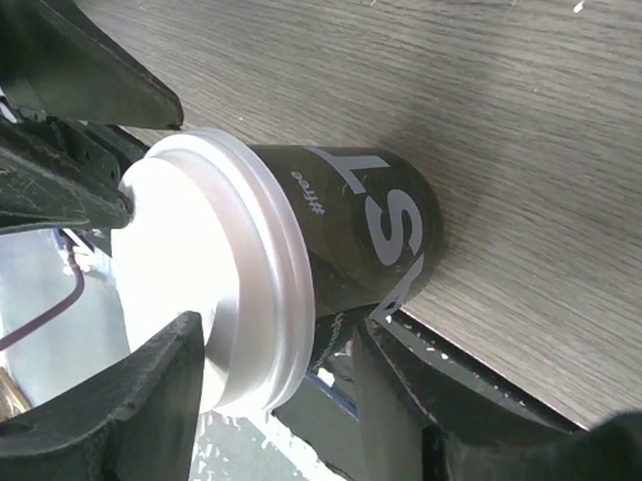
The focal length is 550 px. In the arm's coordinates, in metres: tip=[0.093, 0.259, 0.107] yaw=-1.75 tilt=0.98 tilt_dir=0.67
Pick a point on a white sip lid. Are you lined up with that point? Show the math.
White sip lid: at (210, 257)
Spot straight below the gripper: (277, 330)
Error right in the picture ≈ -0.013 m
Error up in the picture ≈ 0.020 m
Picture right, in the arm's axes = (cos(yaw), sin(yaw)) = (cos(-1.75), sin(-1.75)) = (-0.178, -0.984)
Picture up, in the arm's axes = (-sin(yaw), cos(yaw)) = (0.984, -0.178)
Move = error right · picture right + error up · picture up = -0.013 · (-0.178, -0.984) + 0.020 · (0.984, -0.178) = (0.022, 0.009) m
New position = tip + move = (0.093, 0.259) + (0.022, 0.009) = (0.115, 0.268) m
Distance to move = √(0.022² + 0.009²) = 0.024 m
Lined up (within 0.02 m)? 0.024 ≥ 0.02, so no
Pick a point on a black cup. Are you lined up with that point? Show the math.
Black cup: at (360, 194)
Spot straight below the gripper: (277, 330)
Error right in the picture ≈ -0.013 m (as if seen from straight overhead; perspective puts the point's pixel right of the landing spot)
Error up in the picture ≈ 0.030 m
Picture right, in the arm's axes = (cos(yaw), sin(yaw)) = (cos(-1.75), sin(-1.75)) = (-0.178, -0.984)
Picture up, in the arm's axes = (-sin(yaw), cos(yaw)) = (0.984, -0.178)
Move = error right · picture right + error up · picture up = -0.013 · (-0.178, -0.984) + 0.030 · (0.984, -0.178) = (0.032, 0.007) m
New position = tip + move = (0.093, 0.259) + (0.032, 0.007) = (0.125, 0.266) m
Distance to move = √(0.032² + 0.007²) = 0.033 m
Lined up (within 0.02 m)? 0.033 ≥ 0.02, so no
